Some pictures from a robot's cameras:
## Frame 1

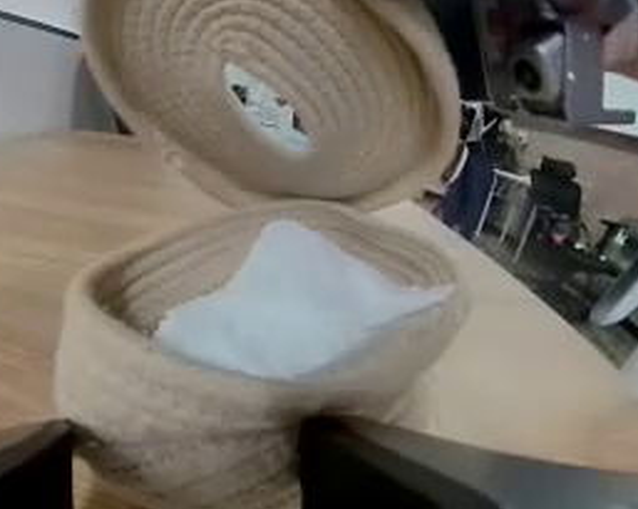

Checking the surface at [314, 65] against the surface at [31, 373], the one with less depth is the surface at [31, 373].
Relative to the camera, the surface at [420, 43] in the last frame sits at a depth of 164 mm.
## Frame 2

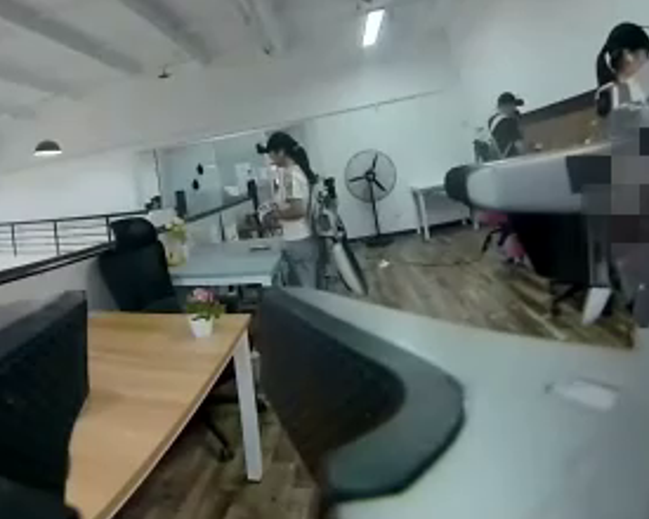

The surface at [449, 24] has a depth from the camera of 5204 mm.
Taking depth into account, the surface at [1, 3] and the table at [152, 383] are 4398 mm apart.
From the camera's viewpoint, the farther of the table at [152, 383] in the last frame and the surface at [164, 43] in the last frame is the surface at [164, 43] in the last frame.
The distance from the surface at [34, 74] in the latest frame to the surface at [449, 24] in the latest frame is 7235 mm.
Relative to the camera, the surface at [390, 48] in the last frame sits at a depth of 5530 mm.
